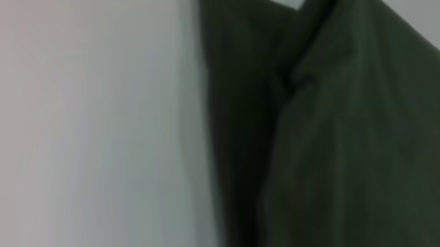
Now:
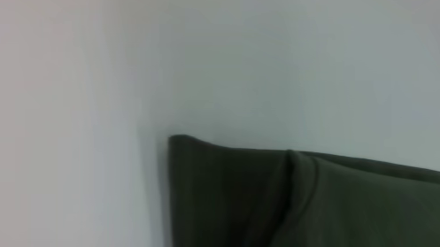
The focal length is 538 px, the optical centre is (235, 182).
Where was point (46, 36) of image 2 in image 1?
[64, 29]
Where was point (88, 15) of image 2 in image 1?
[110, 16]
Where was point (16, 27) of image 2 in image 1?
[32, 15]
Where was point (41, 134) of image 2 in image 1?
[53, 129]
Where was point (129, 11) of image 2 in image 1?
[155, 18]
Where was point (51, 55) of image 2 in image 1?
[69, 49]
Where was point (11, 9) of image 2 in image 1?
out of view
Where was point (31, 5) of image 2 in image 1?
out of view
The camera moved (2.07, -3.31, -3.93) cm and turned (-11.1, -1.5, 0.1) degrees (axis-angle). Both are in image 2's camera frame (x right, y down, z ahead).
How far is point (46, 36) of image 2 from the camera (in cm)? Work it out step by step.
Same point in image 1: (64, 29)
Lens distortion: small
Corrected for the turn = (64, 29) rotated by (11.1, 1.5, -0.1) degrees = (66, -90)
Parallax in y = -90 - 36 = -126 px
Pixels from centre = -90 - 182 = -272 px
Depth = (focal length · move down - pixels from centre · move ahead) / parallax = (538 · (-3.31) - (-272) · (-3.93)) / (-126) = (-1780.78 - 1068.96) / (-126) = -2849.74 / (-126) = 22.6 cm
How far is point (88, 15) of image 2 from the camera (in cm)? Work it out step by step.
Same point in image 1: (110, 16)
Lens distortion: small
Corrected for the turn = (110, 16) rotated by (11.1, 1.5, -0.1) degrees = (115, -105)
Parallax in y = -105 - 15 = -120 px
Pixels from centre = -105 - 182 = -287 px
Depth = (focal length · move down - pixels from centre · move ahead) / parallax = (538 · (-3.31) - (-287) · (-3.93)) / (-120) = (-1780.78 - 1127.91) / (-120) = -2908.69 / (-120) = 24.2 cm
